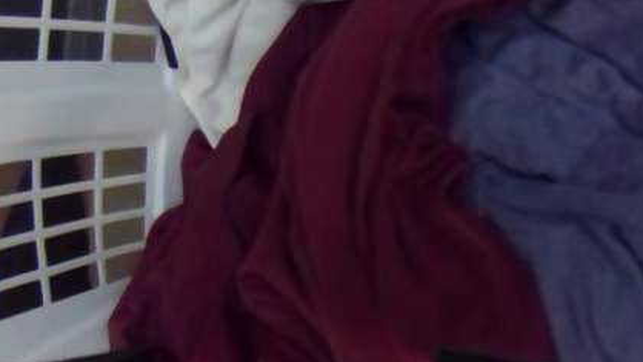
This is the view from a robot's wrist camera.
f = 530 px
depth reading for the spot at pixel (x=69, y=107) = 0.242 m
the spot at pixel (x=65, y=120) depth (from camera) = 0.241 m
measured distance the spot at pixel (x=234, y=80) to the spot at pixel (x=69, y=107) = 0.084 m
